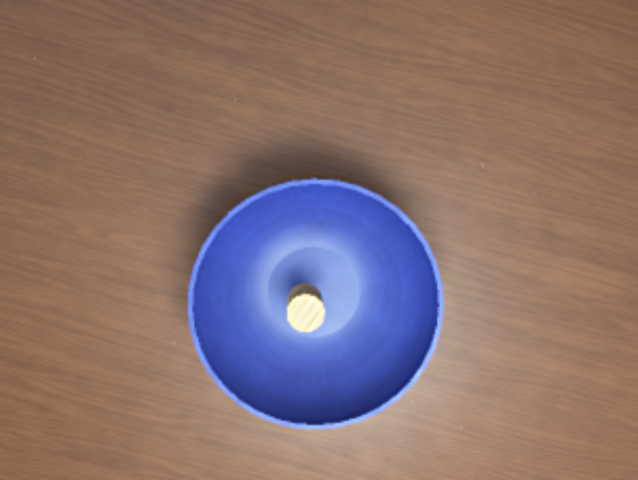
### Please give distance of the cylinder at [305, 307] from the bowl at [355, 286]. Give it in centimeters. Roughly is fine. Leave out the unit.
5

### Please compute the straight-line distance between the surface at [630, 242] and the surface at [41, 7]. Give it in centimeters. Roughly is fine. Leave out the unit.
43

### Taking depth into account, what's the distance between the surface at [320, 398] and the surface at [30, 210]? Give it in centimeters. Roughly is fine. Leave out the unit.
24

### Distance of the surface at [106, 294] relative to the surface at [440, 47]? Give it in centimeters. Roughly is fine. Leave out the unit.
28

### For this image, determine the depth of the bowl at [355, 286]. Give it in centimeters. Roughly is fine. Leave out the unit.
47

